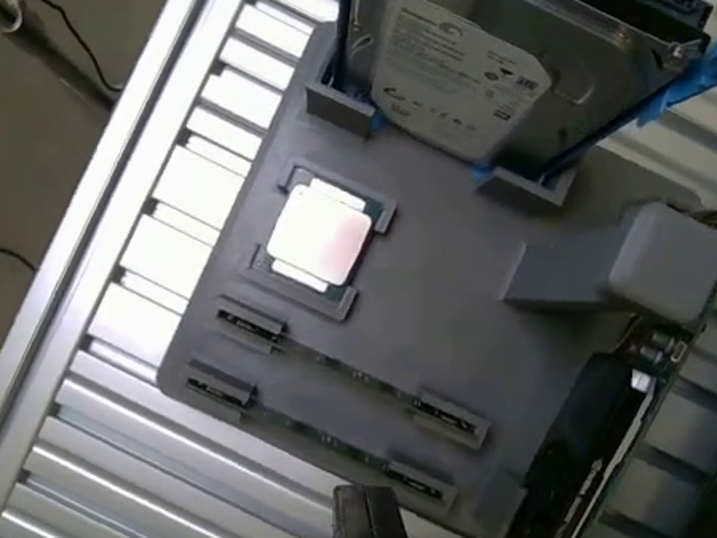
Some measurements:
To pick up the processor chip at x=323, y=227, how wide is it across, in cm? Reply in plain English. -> The breadth of the processor chip at x=323, y=227 is about 4.2 cm.
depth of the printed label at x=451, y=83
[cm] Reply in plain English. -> From the viewpoint of this photo, the printed label at x=451, y=83 is 23.7 cm away.
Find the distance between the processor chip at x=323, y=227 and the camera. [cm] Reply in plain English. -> From the viewpoint of this photo, the processor chip at x=323, y=227 is 30.5 cm away.
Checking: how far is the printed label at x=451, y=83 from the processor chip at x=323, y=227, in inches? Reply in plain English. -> The real-world distance between the printed label at x=451, y=83 and the processor chip at x=323, y=227 is approximately 3.7 in.
